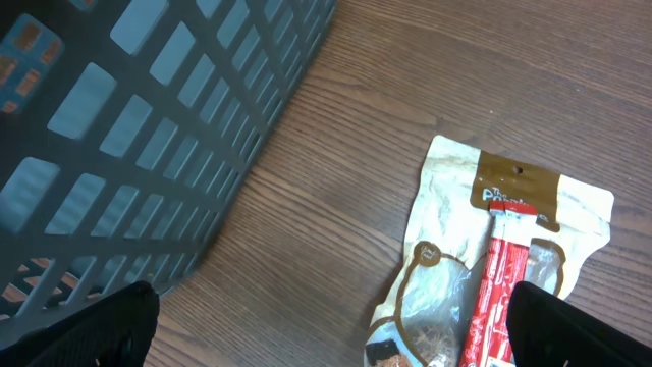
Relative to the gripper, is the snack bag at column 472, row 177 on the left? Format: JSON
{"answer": false}
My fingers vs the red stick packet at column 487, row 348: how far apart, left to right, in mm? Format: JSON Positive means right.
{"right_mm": 114}
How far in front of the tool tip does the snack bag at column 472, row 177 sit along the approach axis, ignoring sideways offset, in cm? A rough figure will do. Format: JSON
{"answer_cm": 19}
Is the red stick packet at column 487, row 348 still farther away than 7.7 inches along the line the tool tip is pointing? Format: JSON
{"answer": false}
